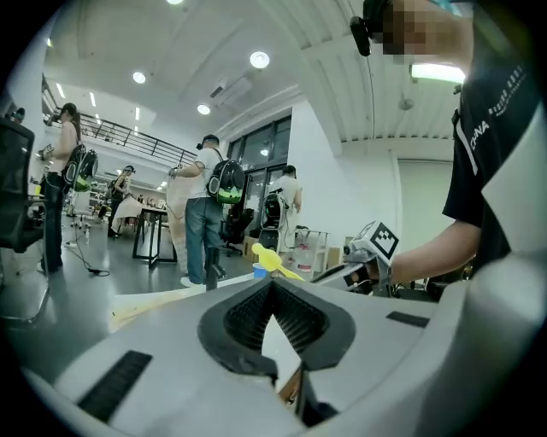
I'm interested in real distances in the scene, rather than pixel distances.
How far from the point at (x=326, y=162) is the point at (x=227, y=260)? A rough figure will do. Say it as you would aloud.
Ten feet
quick check: the point at (x=241, y=136) or the point at (x=292, y=160) closer to cam?
The point at (x=292, y=160)
If you measured straight from the point at (x=331, y=205) to the point at (x=243, y=103) with a ruler, what would you get? A rough figure will do. Say it as you would aloud.
Seventeen feet
Work out how far the point at (x=292, y=160) is from the point at (x=241, y=136). A rough figure will do. Say it as you would aloud.
Eleven feet
